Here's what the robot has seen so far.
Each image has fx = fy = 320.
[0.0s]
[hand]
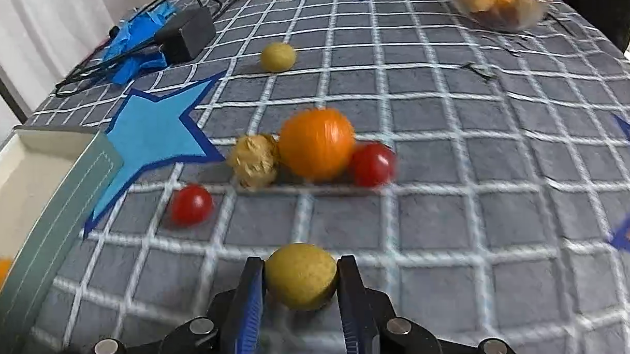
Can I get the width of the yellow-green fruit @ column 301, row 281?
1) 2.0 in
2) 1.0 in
2
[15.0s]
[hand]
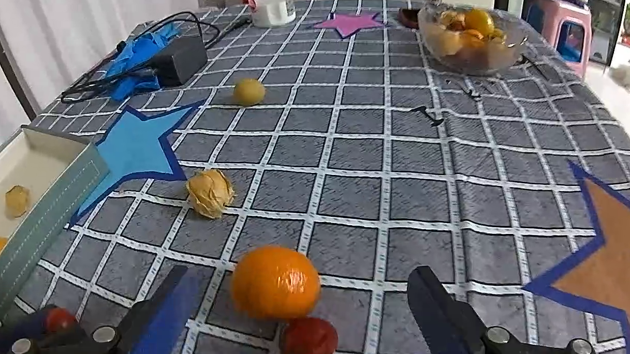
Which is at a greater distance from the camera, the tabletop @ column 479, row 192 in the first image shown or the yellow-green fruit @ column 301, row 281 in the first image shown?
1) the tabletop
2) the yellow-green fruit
1
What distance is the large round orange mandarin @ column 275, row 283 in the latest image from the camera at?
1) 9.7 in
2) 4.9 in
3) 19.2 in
2
